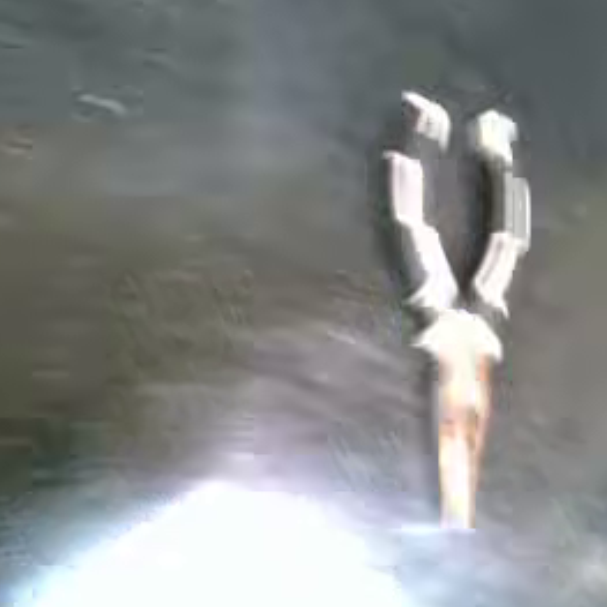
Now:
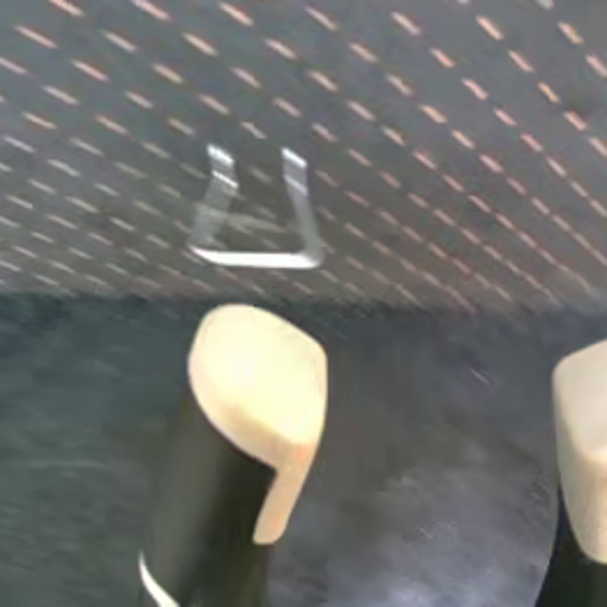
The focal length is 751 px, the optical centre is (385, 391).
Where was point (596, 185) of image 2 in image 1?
out of view
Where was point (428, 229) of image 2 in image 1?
out of view
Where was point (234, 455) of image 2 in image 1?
moved
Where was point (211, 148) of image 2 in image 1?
out of view
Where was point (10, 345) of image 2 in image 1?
out of view
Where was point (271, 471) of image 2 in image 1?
moved
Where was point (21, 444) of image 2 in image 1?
out of view
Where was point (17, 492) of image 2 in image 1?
out of view
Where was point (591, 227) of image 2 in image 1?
out of view
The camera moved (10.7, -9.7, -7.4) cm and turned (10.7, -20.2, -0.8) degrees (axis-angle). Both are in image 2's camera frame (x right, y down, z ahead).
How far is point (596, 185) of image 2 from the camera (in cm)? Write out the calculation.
Match in image 1: out of view, so can't triangulate
Depth ≈ 29.8 cm
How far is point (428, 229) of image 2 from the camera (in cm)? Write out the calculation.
Match in image 1: out of view, so can't triangulate
Depth ≈ 33.1 cm
